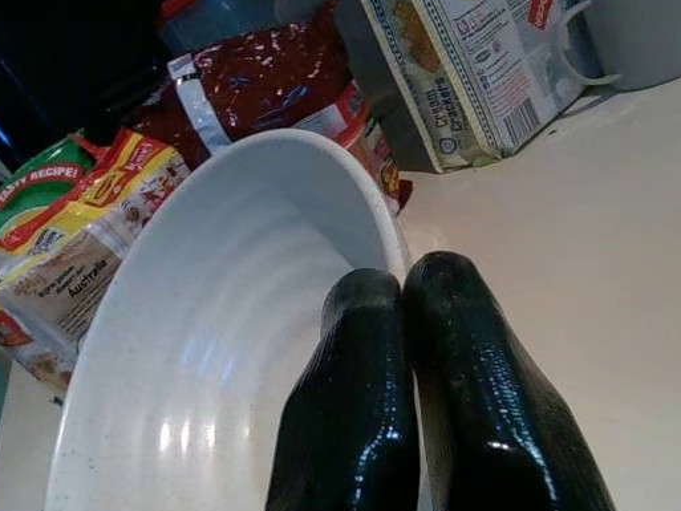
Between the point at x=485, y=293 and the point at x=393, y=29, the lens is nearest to the point at x=485, y=293.
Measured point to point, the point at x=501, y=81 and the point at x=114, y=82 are 31.9 cm apart.
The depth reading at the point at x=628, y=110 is 33.7 cm.
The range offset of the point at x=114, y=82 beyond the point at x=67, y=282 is 15.2 cm.
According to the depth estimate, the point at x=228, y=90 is 37.1 cm from the camera.
